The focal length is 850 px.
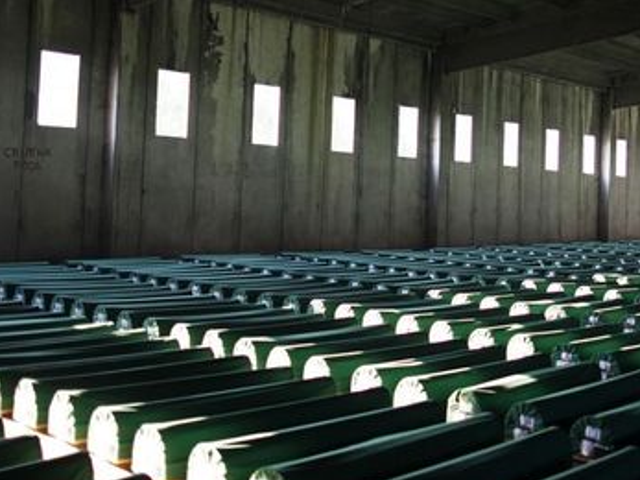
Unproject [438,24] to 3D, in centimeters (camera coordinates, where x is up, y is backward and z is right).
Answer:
(507, -1970, 277)

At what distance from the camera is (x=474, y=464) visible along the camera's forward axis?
3.51 m

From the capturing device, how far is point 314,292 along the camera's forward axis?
32.2ft

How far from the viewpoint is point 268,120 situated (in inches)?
701

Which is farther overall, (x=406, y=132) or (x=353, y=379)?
(x=406, y=132)

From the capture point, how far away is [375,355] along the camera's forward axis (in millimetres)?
5991

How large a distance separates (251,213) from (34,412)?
41.4 ft

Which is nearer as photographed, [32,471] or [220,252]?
[32,471]

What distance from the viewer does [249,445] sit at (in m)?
3.85

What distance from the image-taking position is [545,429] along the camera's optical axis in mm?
4071

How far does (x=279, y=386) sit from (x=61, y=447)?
1.18 m

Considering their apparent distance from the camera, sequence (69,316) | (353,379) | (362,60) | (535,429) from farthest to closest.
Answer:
1. (362,60)
2. (69,316)
3. (353,379)
4. (535,429)

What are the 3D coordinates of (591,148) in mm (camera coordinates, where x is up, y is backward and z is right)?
(2875, -26196, 8585)

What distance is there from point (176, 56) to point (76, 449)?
1251 centimetres

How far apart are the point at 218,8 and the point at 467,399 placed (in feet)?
44.8

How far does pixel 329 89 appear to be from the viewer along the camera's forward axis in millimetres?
18904

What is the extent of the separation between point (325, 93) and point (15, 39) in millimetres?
6705

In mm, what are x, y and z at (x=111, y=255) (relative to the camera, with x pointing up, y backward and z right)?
(-254, -15637, -3644)

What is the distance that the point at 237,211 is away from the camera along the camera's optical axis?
1733 cm

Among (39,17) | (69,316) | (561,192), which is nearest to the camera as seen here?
(69,316)

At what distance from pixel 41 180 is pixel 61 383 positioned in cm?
1036

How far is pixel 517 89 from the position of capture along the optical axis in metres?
23.6

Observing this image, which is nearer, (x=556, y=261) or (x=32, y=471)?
(x=32, y=471)
